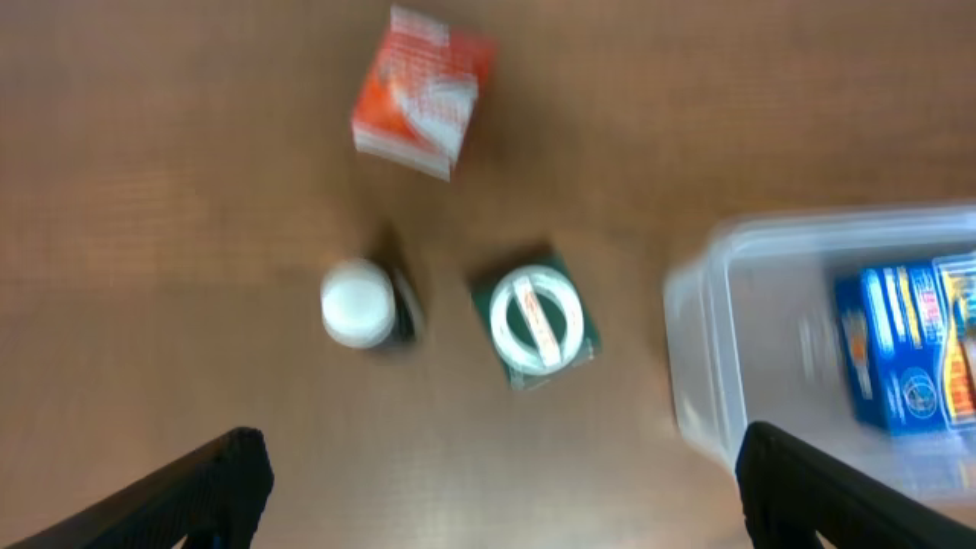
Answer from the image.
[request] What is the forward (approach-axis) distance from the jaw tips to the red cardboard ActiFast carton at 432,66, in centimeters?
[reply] Roughly 26.9 centimeters ahead of the tips.
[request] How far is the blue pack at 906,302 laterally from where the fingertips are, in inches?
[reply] Roughly 9.8 inches right.
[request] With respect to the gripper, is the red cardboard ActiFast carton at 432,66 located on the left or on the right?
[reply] Should be left.
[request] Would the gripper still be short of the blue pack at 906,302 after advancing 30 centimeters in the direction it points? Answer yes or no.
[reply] no
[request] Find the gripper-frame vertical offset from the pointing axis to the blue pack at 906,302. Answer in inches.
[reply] Go 2.8 inches down.
